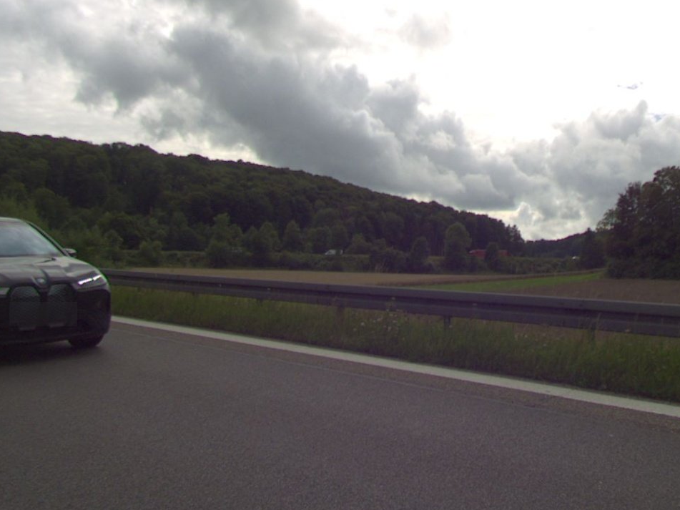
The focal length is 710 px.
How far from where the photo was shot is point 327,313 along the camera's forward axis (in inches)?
409

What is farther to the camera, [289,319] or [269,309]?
[269,309]

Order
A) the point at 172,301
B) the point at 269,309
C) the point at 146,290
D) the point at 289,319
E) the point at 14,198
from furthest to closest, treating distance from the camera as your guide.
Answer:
the point at 14,198, the point at 146,290, the point at 172,301, the point at 269,309, the point at 289,319

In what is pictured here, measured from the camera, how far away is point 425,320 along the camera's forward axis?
29.4ft

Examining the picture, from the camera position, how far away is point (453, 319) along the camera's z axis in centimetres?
862

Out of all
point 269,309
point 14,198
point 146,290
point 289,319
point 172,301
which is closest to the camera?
point 289,319

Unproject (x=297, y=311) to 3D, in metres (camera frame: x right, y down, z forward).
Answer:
(-0.60, 0.81, 10.93)

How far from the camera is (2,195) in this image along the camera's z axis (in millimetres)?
31338

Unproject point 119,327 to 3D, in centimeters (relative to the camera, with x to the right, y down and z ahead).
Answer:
(-342, 110, 1191)

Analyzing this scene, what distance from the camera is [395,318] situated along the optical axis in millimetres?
9433

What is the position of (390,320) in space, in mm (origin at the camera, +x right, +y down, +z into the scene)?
(695, 847, 9563)

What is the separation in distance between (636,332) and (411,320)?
3307mm

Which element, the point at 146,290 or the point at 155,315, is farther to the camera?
the point at 146,290

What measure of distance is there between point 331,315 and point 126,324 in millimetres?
3837

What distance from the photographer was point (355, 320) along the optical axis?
9781mm

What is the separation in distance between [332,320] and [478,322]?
239cm

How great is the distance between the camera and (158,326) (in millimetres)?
11808

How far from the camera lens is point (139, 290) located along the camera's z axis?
13642 mm

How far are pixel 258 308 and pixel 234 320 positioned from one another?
0.47m

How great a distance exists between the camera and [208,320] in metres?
11.5

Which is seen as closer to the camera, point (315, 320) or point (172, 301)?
point (315, 320)

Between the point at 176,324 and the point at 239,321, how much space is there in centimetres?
158

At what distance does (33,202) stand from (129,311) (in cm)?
2041
